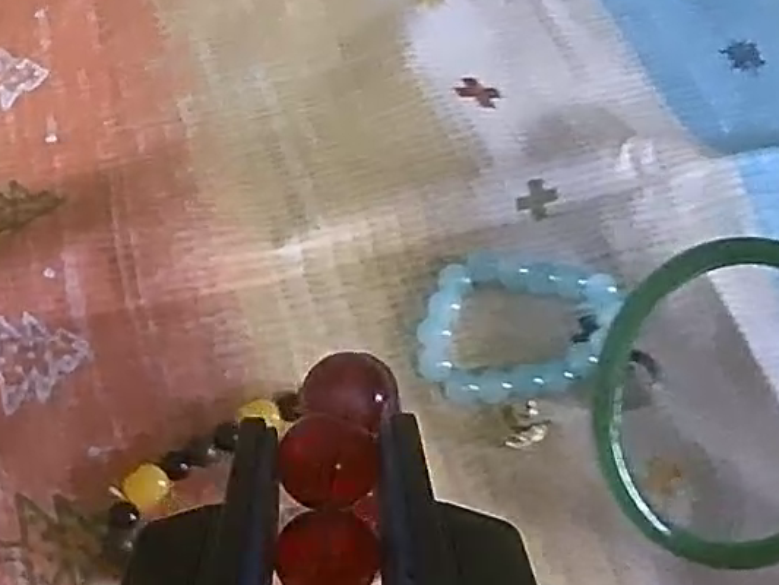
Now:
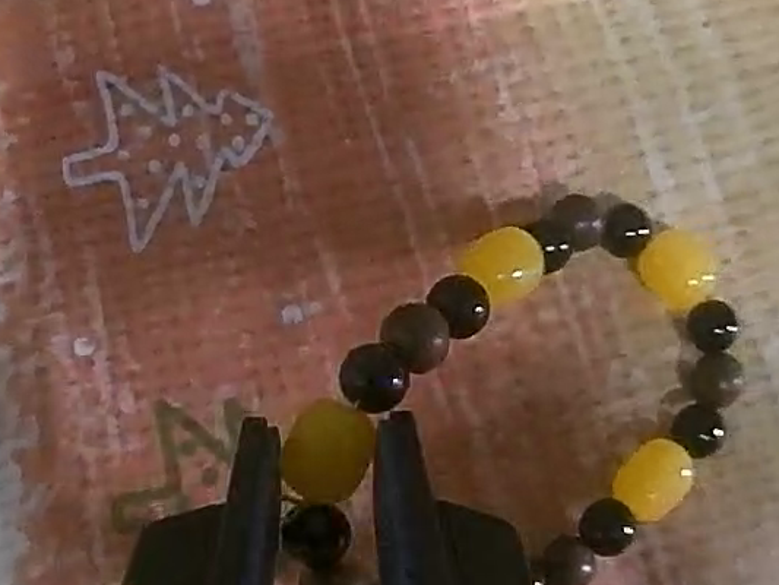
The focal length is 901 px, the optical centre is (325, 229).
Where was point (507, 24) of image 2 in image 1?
[223, 296]
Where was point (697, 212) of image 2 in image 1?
hidden
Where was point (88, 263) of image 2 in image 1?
out of view
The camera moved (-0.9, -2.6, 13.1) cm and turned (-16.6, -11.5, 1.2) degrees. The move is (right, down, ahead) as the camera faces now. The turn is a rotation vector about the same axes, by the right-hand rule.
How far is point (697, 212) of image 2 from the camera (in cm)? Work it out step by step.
Match in image 1: hidden, so can't triangulate
Depth ~ 15.4 cm
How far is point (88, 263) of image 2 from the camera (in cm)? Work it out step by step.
Match in image 1: out of view, so can't triangulate
Depth ~ 16.4 cm
